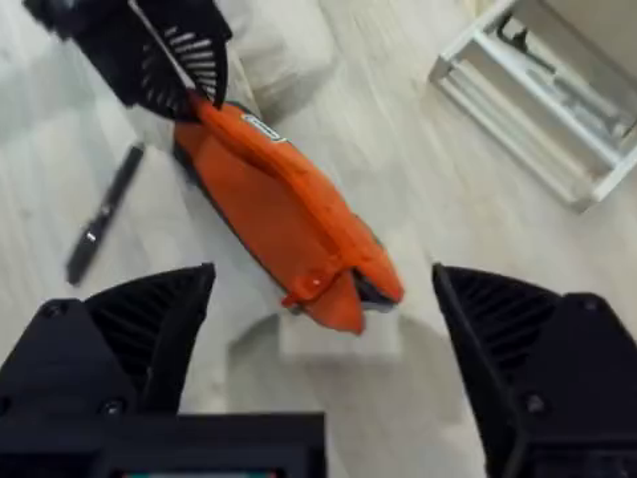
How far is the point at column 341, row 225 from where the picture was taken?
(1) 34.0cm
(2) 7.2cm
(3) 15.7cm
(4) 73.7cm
1
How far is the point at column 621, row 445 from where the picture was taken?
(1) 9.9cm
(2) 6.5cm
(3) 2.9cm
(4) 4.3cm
1
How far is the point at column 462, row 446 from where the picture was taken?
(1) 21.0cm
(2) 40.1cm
2
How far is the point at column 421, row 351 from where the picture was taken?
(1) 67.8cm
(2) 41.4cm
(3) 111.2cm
2
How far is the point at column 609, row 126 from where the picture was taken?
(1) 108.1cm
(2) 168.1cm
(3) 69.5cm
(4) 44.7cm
4
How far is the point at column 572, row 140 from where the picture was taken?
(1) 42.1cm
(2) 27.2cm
1
